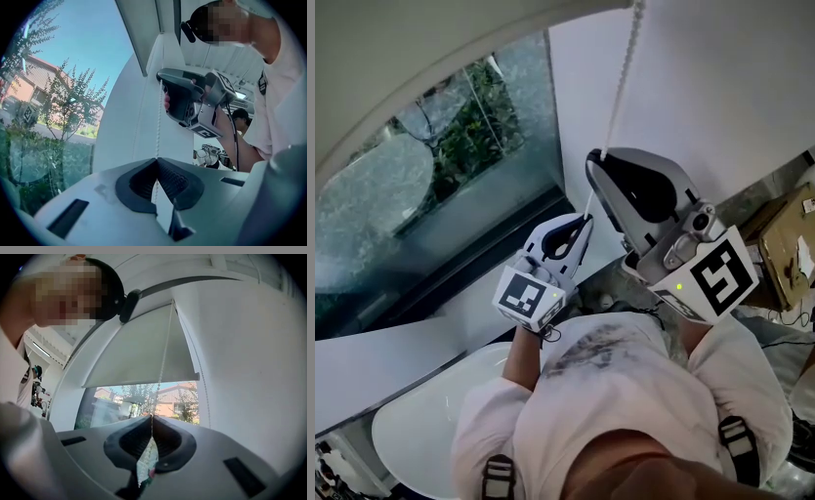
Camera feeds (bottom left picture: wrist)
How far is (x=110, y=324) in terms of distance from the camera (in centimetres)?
84.9

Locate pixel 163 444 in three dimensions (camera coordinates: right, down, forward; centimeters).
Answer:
(1.2, 8.0, 7.2)

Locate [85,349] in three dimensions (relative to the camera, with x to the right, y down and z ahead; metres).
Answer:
(-0.675, -0.272, 0.579)

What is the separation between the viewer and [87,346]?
596mm

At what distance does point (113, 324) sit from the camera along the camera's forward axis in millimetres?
889

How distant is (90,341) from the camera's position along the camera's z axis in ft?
2.025

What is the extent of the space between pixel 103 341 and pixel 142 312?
0.684 m

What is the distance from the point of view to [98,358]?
0.696 metres

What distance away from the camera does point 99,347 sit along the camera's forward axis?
71.9 cm

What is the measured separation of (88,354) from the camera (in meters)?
0.609

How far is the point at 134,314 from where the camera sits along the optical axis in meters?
0.934

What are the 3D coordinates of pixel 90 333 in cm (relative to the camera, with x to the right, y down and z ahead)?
(-146.8, -102.3, 131.7)

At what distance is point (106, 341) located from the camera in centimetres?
80.2
